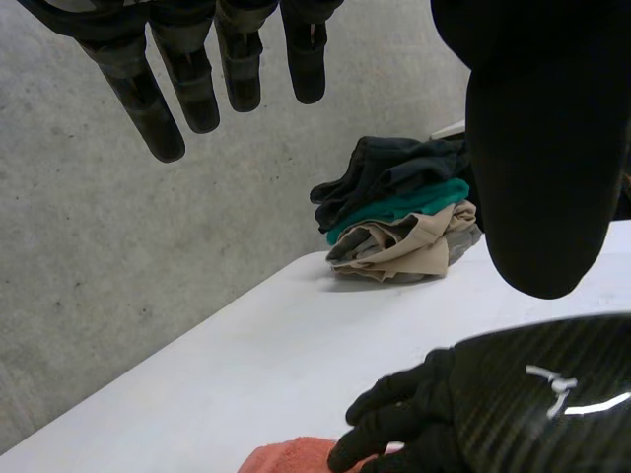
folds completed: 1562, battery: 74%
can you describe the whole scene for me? a black robot hand is reaching over a white table and touching a salmon-pink cloth, while the fingers of another black hand hang into view from above. further back there's a pile of folded fabrics in dark, teal, beige and grey colours. a bare concrete wall runs along the left side.
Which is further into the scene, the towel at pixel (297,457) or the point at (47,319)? point at (47,319)
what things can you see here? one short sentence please a stack of folded cloth items, a salmon-pink cloth, a white table, a concrete wall and black robot hands.
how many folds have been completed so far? 1562 folds
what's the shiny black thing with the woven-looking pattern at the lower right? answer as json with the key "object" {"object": "robot hand"}
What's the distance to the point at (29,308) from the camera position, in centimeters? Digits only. 55.7
